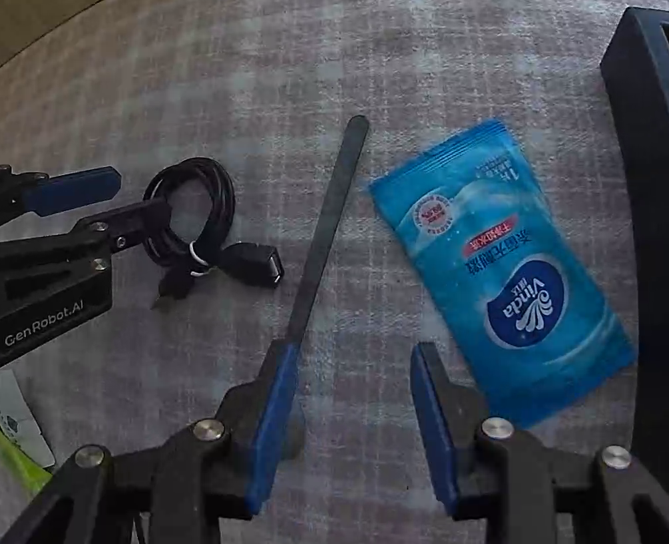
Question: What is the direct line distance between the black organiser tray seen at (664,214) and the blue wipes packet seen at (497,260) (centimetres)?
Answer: 7.1 centimetres

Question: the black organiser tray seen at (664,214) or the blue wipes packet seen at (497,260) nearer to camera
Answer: The black organiser tray

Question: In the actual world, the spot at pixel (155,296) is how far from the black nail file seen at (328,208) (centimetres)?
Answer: 10.5 centimetres

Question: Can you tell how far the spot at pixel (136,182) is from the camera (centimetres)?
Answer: 21.5 centimetres

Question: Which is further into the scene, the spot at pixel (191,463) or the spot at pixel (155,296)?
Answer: The spot at pixel (155,296)

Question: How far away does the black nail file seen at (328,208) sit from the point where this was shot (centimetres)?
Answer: 17.8 centimetres

